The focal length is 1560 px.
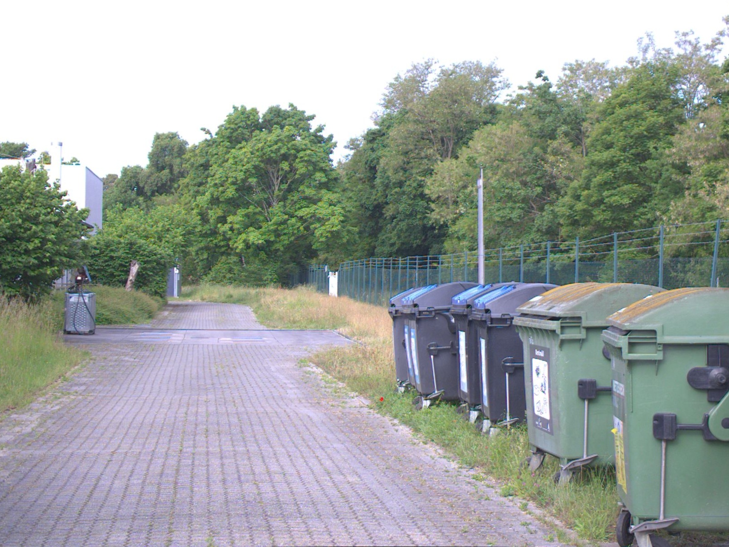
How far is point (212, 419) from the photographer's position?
17.0 m

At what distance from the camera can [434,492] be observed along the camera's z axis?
11116 mm

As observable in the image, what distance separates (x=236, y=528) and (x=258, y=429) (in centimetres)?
669

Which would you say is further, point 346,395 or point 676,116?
point 676,116

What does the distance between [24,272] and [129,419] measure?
779 inches

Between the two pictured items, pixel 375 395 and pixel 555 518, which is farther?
pixel 375 395

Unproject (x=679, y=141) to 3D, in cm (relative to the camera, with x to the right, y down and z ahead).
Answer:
(1361, -567, 6740)

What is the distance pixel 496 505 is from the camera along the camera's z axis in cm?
1052

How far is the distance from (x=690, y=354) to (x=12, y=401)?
1154cm

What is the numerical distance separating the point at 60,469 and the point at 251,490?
2.08 meters

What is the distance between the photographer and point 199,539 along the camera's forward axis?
342 inches

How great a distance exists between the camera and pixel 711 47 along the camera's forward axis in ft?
239

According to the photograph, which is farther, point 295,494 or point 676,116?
point 676,116

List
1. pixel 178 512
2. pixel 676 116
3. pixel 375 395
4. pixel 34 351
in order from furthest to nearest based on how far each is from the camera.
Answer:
1. pixel 676 116
2. pixel 34 351
3. pixel 375 395
4. pixel 178 512

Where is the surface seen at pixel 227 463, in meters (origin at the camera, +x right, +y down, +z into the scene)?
(-1.10, 1.52, 12.54)

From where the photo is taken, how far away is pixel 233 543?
28.3 feet

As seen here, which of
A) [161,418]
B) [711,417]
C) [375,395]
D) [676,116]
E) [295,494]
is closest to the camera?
[711,417]

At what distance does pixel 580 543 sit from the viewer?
29.0 feet

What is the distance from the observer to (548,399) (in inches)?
431

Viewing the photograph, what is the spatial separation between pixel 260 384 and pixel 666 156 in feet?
140

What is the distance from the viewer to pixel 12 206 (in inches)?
1407

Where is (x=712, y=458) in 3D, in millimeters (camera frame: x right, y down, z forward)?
(1718, 907, 7691)

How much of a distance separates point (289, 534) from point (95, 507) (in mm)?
1788
